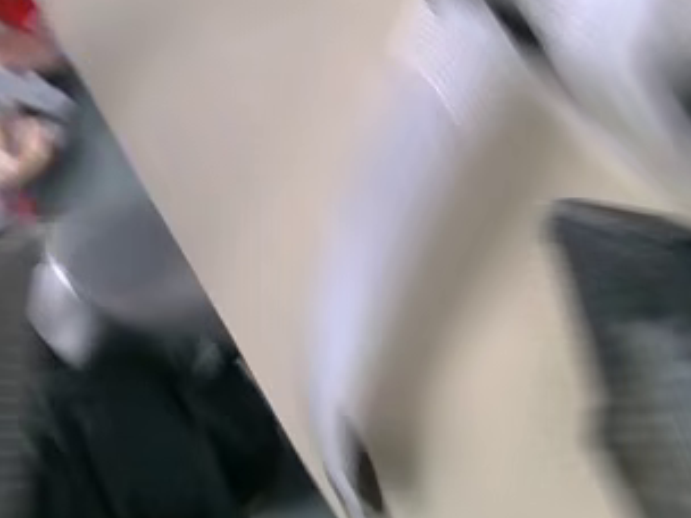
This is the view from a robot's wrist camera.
which nearer the spot at pixel [339, 478] vs the spot at pixel [187, 471]:
The spot at pixel [339, 478].
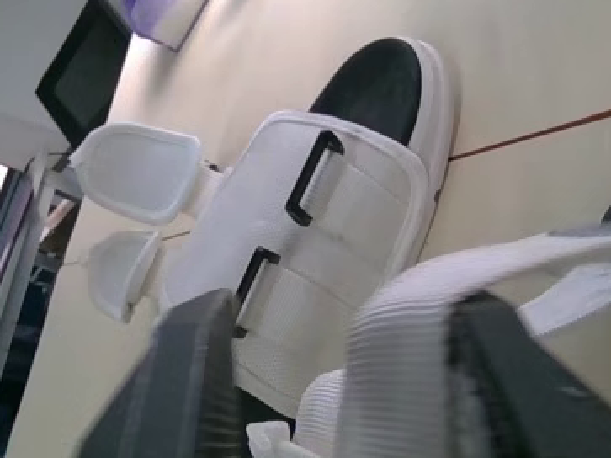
which nearer the spot at pixel [350, 271] vs the spot at pixel [463, 9]:
The spot at pixel [350, 271].
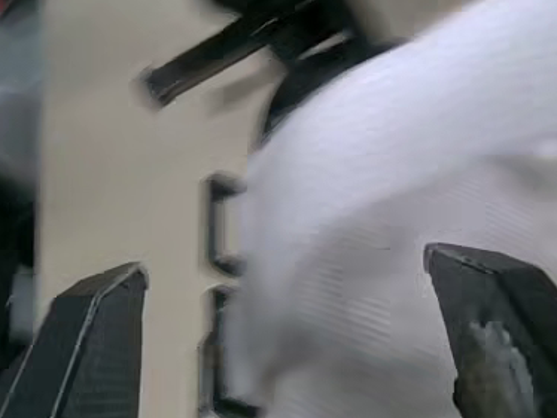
which nearer the spot at pixel [471, 362] vs the spot at pixel [67, 405]:
The spot at pixel [67, 405].
